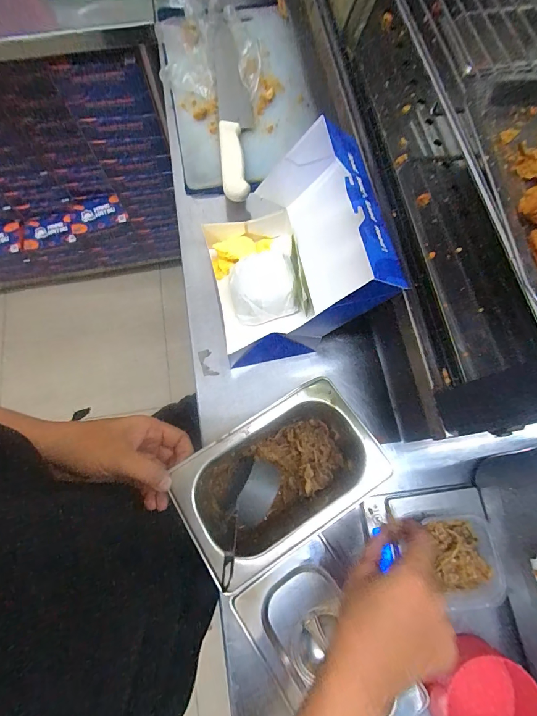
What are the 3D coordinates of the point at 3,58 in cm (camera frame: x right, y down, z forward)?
(-49.3, -55.6, 65.7)

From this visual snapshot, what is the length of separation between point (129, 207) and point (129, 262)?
0.275m

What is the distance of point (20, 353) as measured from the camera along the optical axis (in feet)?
4.792

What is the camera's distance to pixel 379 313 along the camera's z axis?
0.428 m

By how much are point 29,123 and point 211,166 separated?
669mm

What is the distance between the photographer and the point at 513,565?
0.356 metres

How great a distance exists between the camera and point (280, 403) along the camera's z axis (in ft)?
1.077

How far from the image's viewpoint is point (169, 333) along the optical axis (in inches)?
57.64

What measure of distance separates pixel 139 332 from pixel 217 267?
1110 millimetres

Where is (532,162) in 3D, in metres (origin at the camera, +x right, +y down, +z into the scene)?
(0.224, -0.167, 0.301)

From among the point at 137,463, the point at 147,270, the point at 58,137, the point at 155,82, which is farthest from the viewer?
the point at 147,270

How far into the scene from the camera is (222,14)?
58.0 cm

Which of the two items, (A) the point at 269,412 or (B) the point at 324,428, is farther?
(B) the point at 324,428

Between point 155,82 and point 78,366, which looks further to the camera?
point 78,366

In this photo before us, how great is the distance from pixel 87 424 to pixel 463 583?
0.377 meters

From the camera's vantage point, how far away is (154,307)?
4.732ft

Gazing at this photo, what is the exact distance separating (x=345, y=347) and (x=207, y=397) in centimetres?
18.1

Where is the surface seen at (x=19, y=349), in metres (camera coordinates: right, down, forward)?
(-1.028, -0.034, 1.459)

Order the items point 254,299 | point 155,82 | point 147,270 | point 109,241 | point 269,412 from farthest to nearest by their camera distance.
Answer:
point 147,270
point 109,241
point 155,82
point 254,299
point 269,412

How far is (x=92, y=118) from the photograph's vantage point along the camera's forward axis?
2.667 ft

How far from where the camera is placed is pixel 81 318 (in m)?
1.472

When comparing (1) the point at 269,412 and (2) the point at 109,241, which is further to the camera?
(2) the point at 109,241

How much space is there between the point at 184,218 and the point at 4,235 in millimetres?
1022
